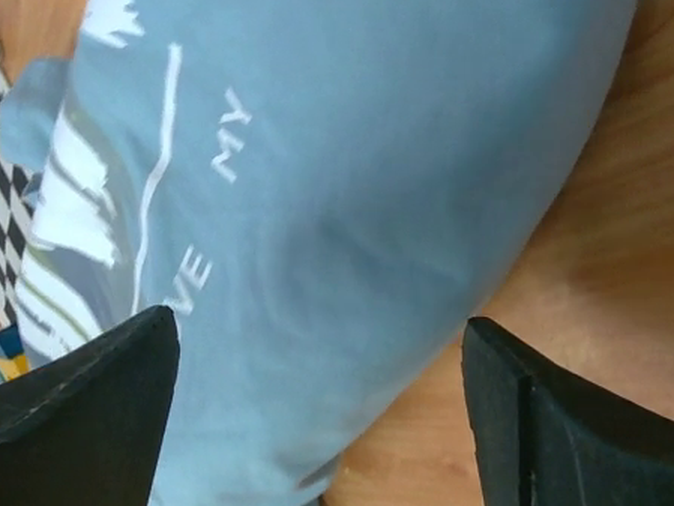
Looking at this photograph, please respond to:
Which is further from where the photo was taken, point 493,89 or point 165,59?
point 165,59

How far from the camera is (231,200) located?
177mm

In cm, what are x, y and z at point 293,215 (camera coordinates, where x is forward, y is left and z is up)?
(15.2, 1.0, 0.9)

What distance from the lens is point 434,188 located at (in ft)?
0.409

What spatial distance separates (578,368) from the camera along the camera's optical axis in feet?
0.517

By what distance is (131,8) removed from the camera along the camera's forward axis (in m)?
0.189

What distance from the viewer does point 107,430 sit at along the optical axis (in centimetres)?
10.6

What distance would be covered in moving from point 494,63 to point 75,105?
16.4 cm

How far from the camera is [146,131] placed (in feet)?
0.673

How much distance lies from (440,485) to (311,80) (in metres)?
0.142

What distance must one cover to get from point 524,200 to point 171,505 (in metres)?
0.156

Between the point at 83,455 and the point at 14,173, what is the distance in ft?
1.377

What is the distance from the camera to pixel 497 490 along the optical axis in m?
0.113

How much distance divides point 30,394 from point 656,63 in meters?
0.122

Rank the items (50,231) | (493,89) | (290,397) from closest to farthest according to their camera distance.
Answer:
(493,89), (290,397), (50,231)

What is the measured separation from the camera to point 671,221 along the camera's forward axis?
12.9cm

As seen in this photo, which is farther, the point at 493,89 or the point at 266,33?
the point at 266,33

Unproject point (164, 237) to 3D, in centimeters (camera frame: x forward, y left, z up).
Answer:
(20.4, 5.4, 0.5)

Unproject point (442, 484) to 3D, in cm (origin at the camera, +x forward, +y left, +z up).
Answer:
(21.3, -3.5, -7.6)

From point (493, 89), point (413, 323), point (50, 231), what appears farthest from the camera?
point (50, 231)

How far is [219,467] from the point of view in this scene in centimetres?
19.2

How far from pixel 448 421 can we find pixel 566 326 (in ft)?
0.196

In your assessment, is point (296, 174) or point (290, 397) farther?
point (290, 397)
